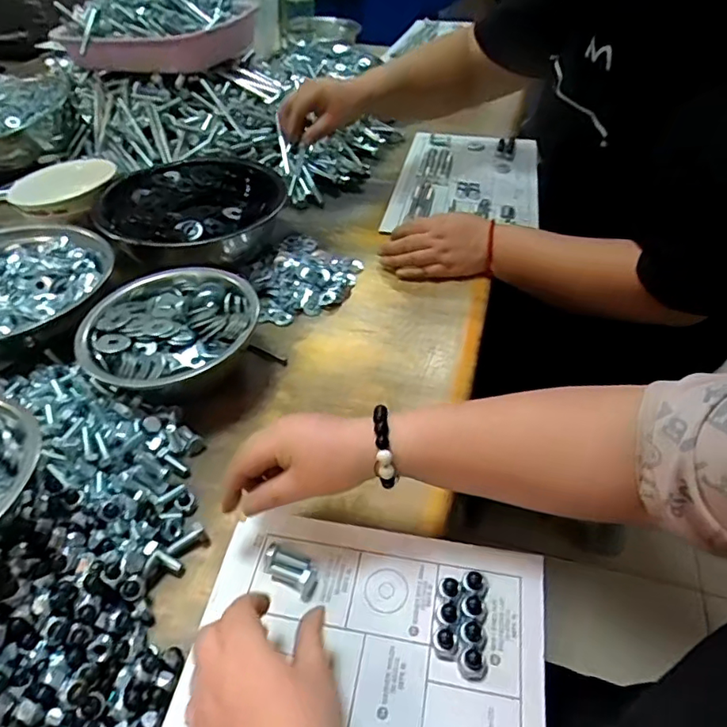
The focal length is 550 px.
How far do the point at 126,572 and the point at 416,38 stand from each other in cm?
145.4

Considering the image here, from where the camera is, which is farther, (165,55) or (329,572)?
(165,55)

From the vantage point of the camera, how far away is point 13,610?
0.357m

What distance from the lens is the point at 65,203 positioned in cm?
73.5

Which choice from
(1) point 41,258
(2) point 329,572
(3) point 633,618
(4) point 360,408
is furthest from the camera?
(3) point 633,618

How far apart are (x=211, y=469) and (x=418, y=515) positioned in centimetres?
19.0

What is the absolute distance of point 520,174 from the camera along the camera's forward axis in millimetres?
941

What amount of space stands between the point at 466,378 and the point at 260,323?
24.5 centimetres

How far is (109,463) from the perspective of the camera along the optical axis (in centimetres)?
46.9

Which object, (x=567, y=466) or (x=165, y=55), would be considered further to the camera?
(x=165, y=55)

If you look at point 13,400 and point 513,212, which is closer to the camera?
point 13,400

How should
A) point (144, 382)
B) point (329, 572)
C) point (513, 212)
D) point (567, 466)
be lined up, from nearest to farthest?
point (567, 466) → point (329, 572) → point (144, 382) → point (513, 212)

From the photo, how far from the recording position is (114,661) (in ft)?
1.198

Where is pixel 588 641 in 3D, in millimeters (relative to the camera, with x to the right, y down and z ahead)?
(446, 550, 1099)

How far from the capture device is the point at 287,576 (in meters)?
0.394

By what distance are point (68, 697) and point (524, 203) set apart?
833 millimetres

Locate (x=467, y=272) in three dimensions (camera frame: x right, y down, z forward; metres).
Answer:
(0.135, -0.119, 0.721)

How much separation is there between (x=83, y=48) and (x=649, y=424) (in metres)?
1.032

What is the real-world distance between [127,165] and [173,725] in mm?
858

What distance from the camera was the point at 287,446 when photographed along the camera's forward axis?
36.6 cm

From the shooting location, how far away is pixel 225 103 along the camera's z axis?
88.7cm

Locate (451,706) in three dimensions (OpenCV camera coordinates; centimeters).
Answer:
(5.4, 21.0, 33.9)

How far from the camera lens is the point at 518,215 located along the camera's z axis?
0.864m
